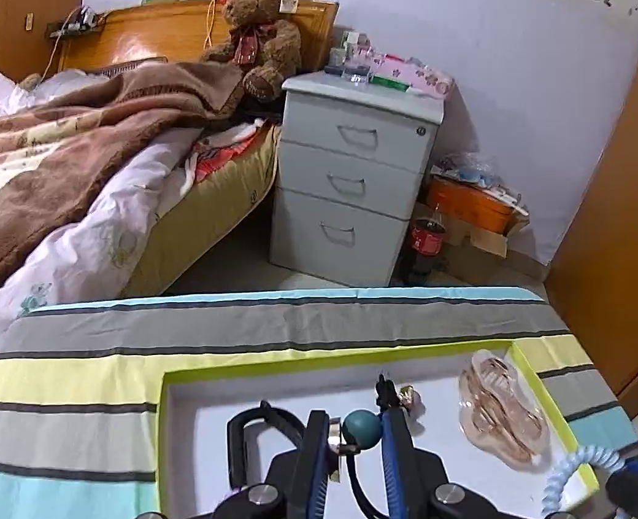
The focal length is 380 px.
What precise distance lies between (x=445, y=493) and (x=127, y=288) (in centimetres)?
62.7

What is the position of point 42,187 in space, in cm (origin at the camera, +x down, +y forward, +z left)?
(-16.9, 59.8, 55.0)

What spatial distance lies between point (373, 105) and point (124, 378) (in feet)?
2.68

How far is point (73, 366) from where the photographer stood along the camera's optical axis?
0.803ft

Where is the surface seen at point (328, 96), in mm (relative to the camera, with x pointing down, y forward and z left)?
(-406, 879, -16)

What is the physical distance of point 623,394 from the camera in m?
0.62

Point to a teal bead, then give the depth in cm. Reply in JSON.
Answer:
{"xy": [363, 430], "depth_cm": 10.9}

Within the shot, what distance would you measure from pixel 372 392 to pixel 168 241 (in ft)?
1.88

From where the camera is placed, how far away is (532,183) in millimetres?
1244

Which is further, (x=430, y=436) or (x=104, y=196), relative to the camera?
(x=104, y=196)

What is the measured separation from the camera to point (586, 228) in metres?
1.08

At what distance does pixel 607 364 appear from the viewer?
0.73 m

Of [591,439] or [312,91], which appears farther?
[312,91]

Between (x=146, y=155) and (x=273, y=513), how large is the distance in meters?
0.72

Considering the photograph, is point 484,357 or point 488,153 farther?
point 488,153

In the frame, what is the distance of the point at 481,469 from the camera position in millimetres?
217

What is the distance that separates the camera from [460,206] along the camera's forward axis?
1.15 m

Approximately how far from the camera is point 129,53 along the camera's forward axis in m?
1.39
